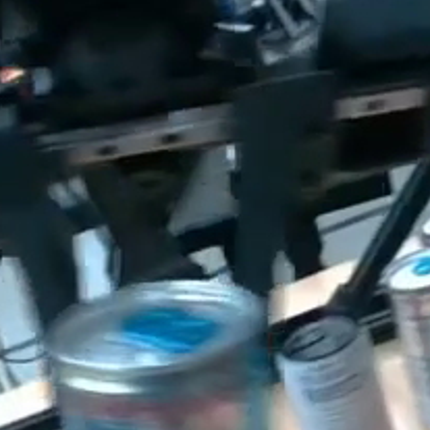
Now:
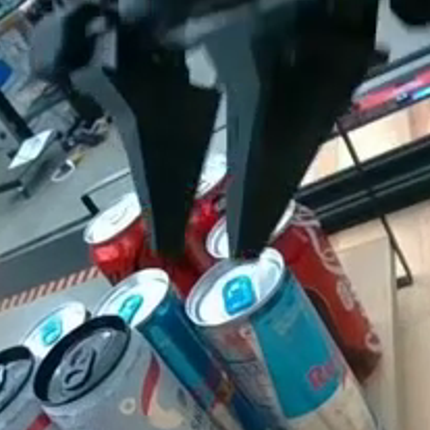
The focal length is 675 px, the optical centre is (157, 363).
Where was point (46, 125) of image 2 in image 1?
out of view
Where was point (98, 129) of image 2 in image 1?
out of view
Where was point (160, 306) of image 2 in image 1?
out of view
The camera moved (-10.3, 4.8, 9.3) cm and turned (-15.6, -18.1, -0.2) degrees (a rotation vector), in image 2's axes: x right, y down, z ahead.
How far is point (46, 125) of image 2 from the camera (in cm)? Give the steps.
Match in image 1: out of view, so can't triangulate
Depth ≈ 461.3 cm
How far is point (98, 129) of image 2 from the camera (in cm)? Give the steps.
Match in image 1: out of view, so can't triangulate
Depth ≈ 428.3 cm
